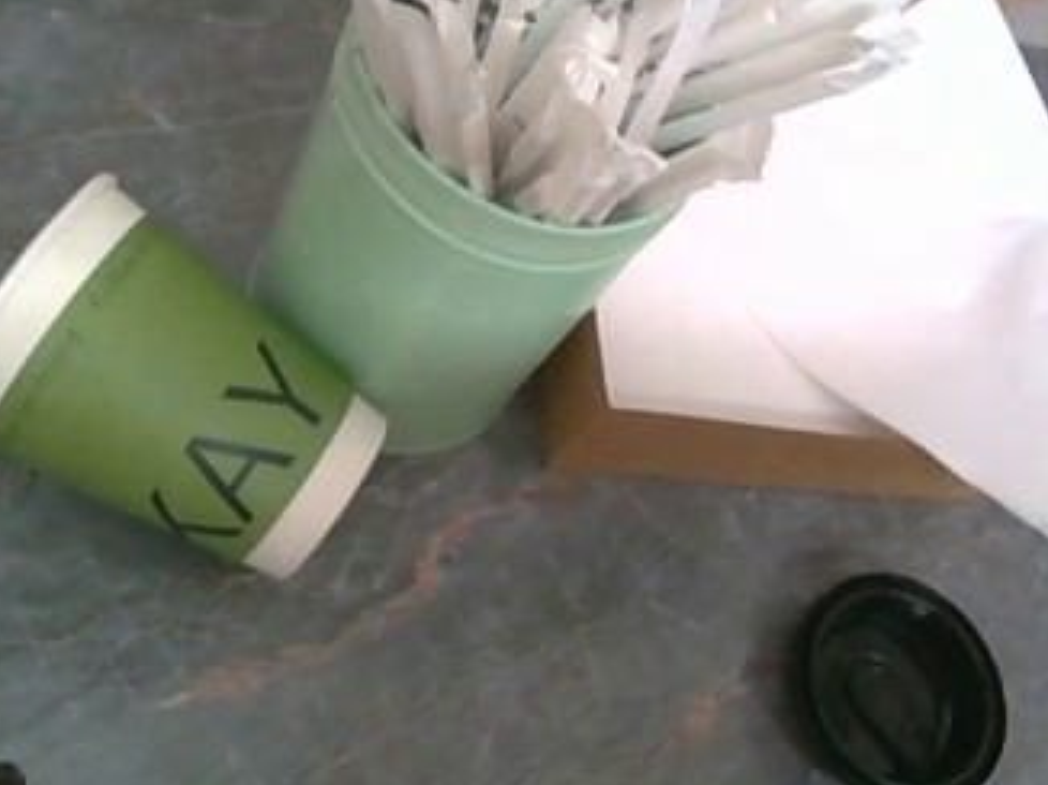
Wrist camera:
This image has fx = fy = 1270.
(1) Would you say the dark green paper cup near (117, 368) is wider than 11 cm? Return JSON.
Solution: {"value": false}
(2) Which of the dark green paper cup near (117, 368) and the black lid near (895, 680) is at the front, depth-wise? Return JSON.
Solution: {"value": "dark green paper cup"}
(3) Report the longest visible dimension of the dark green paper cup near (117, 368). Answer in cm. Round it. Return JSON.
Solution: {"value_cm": 11}
